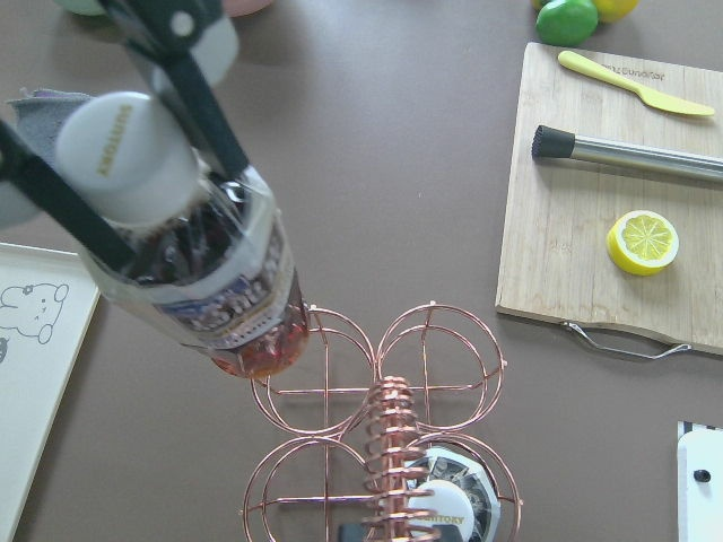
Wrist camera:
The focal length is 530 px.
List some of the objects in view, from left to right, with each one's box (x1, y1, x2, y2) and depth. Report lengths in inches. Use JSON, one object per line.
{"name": "white plastic board", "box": [0, 243, 98, 542], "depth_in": 19.8}
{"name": "gray cloth", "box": [8, 88, 92, 166], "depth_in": 22.7}
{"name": "copper wire cup holder", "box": [241, 301, 522, 542], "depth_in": 18.9}
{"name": "wooden cutting board", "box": [496, 43, 723, 353], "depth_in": 19.5}
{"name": "metal muddler", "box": [532, 125, 723, 182], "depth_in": 20.4}
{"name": "yellow knife", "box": [558, 51, 715, 115], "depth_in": 23.0}
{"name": "yellow lemon half", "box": [607, 210, 679, 276], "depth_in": 19.0}
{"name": "white plastic board", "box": [678, 428, 723, 542], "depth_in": 17.2}

